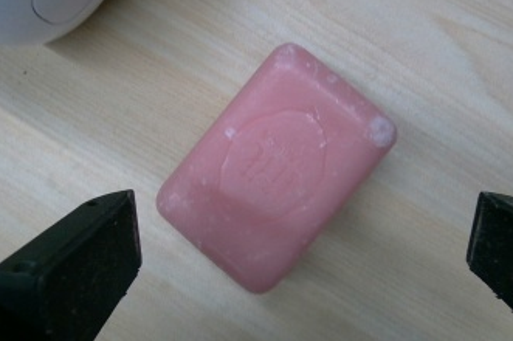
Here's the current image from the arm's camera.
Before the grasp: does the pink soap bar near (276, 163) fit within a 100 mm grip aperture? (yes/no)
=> Yes
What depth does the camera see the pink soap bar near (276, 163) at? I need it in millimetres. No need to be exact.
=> 110
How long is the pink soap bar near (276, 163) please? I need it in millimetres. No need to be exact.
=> 74
